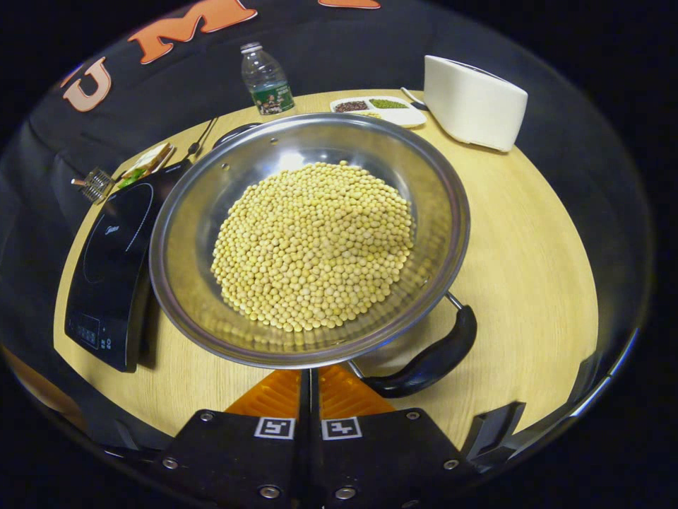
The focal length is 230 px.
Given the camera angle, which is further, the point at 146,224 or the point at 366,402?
the point at 146,224

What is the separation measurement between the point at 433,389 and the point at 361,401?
102 millimetres

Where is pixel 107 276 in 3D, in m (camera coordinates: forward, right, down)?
(0.175, -0.279, 0.020)

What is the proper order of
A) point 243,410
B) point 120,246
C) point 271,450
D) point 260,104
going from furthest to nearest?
point 260,104 > point 120,246 > point 243,410 > point 271,450

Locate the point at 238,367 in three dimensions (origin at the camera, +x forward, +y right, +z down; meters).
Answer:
(0.160, -0.082, 0.106)

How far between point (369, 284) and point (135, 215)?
30.7 centimetres

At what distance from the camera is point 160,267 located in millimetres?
136

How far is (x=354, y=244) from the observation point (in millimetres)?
172

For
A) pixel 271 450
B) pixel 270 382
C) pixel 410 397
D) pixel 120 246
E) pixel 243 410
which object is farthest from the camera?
pixel 120 246

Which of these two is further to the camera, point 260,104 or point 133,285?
point 260,104

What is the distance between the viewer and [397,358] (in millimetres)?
158

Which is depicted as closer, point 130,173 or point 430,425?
point 430,425

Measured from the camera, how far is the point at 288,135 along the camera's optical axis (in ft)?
0.641

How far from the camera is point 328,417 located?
0.068 m

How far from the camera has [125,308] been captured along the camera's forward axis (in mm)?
155

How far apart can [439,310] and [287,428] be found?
0.509 feet

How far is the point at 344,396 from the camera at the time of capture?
0.276 ft

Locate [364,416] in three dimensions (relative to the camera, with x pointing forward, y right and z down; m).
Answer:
(0.061, 0.012, 0.062)

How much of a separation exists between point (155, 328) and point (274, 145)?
25.2cm

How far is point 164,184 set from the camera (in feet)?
0.783

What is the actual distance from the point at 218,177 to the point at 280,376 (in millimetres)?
201

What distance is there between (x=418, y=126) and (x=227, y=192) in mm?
311

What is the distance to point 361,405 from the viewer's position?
7.7cm
